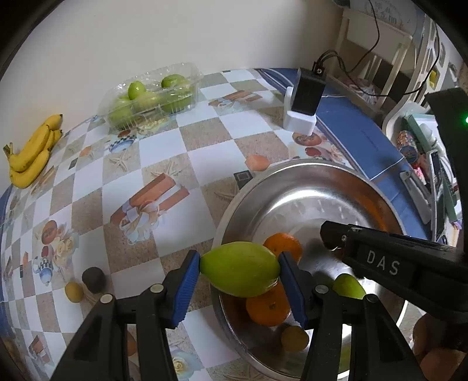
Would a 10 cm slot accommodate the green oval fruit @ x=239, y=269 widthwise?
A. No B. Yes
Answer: B
